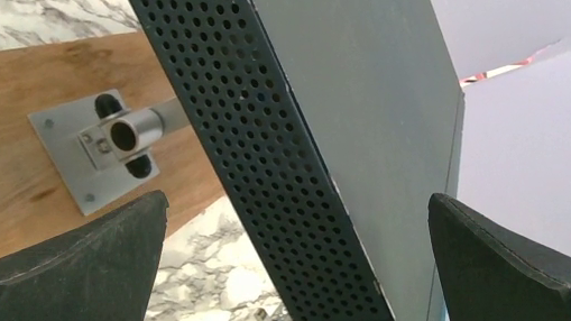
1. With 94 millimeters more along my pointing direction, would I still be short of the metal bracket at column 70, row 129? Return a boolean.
True
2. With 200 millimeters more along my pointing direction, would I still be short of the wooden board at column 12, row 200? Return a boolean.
False
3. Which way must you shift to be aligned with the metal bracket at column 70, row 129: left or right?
Looks like left.
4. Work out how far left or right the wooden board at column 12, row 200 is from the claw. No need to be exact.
9 inches to the left, more or less.
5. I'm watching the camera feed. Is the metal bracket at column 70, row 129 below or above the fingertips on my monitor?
In the image, the metal bracket at column 70, row 129 is above the fingertips.
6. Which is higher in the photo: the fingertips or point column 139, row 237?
In the photo, the fingertips appear higher than point column 139, row 237.
